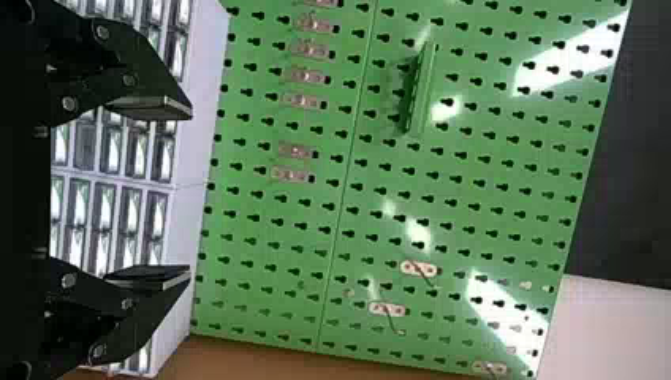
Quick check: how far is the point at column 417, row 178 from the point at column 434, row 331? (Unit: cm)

38.4

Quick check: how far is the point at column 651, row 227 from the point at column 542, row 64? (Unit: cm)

136.1

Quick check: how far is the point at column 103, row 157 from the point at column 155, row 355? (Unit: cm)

38.9

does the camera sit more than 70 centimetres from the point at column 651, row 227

Yep

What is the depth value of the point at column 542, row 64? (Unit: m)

0.760

